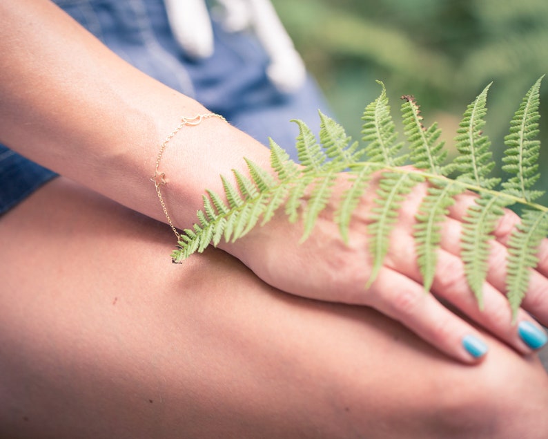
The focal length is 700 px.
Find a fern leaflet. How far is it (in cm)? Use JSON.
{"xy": [523, 148], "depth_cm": 30.7}
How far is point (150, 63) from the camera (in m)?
0.42
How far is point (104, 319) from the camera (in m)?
0.34
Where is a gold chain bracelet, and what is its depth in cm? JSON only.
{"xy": [161, 175], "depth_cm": 33.4}
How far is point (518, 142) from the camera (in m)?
0.31
